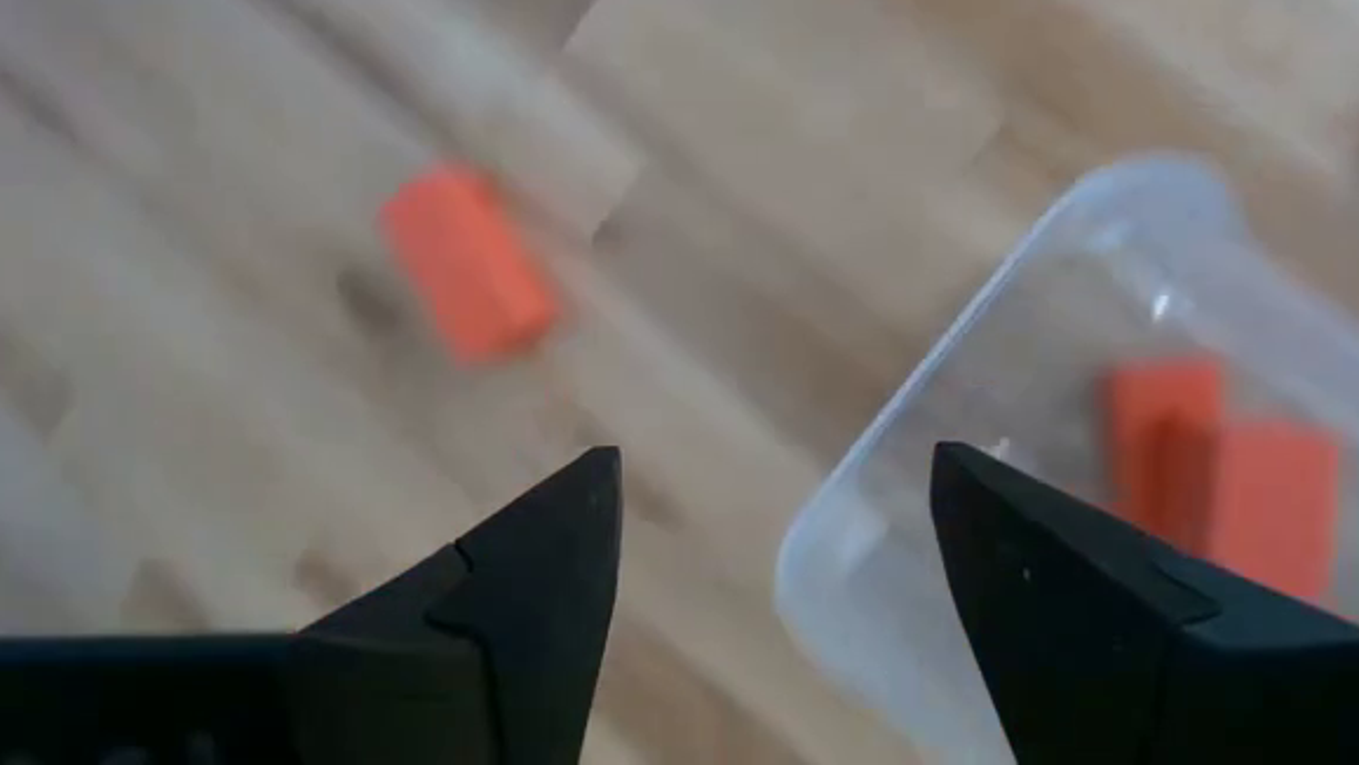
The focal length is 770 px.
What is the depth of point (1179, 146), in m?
0.234
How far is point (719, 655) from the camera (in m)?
0.277
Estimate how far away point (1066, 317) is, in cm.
24.4
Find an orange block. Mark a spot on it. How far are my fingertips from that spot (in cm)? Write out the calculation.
Where the fingertips would meet: at (789, 474), depth ≈ 10.9 cm
Orange block: at (451, 233), depth ≈ 25.2 cm
Ahead = object depth - fingertip depth = 25.2 - 10.9 = 14.3 cm
Right of the fingertips ≈ -9.8 cm
Down from the fingertips ≈ -5.5 cm
Straight-line distance = √(ahead² + right² + down²) = √(14.3² + (-9.8)² + (-5.5)²) = 18.2 cm
